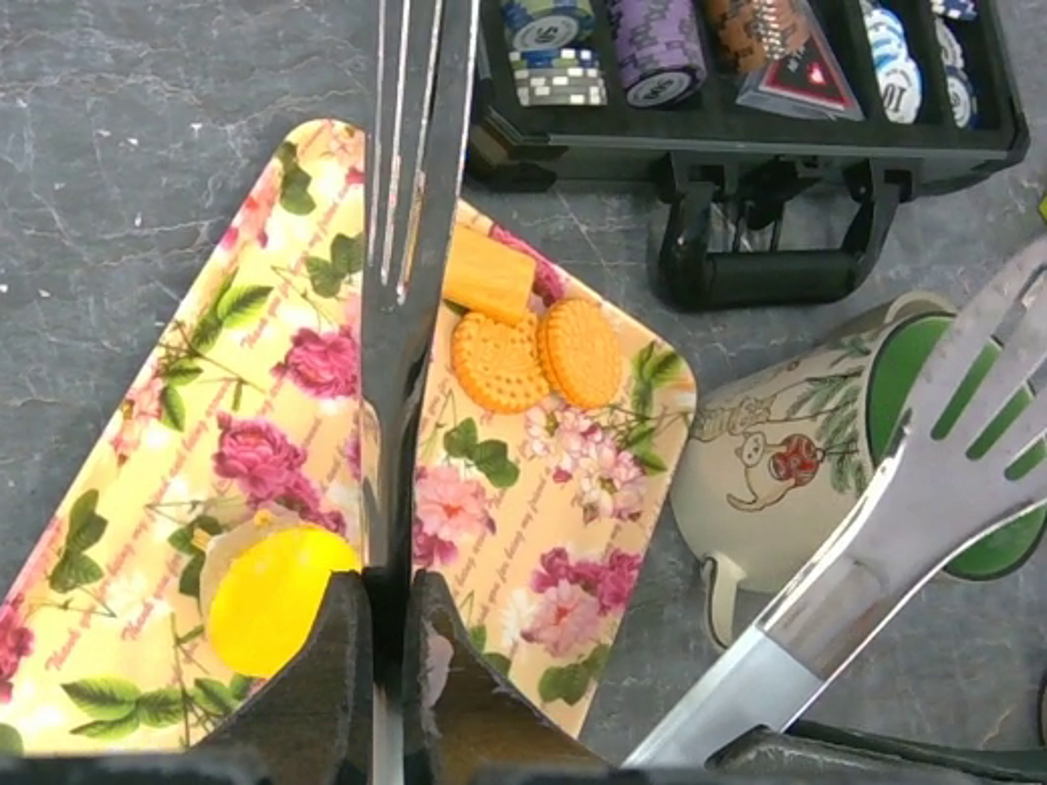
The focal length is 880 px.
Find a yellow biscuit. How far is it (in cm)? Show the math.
Position in the image: (582, 362)
Opposite edges: (558, 303), (601, 404)
Size in pixels = √((601 − 558)² + (404 − 303)²) = 110 px
Real size ≈ 4.6 cm
Distance from the camera = focal length × real size ÷ size in pixels = 880 × 4.6 ÷ 110 = 36.8 cm
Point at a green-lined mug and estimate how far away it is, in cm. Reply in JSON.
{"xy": [795, 424], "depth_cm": 33.3}
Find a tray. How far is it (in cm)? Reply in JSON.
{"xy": [95, 675], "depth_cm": 29.8}
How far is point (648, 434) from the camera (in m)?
0.40
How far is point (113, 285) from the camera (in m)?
0.32
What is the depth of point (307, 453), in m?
0.34
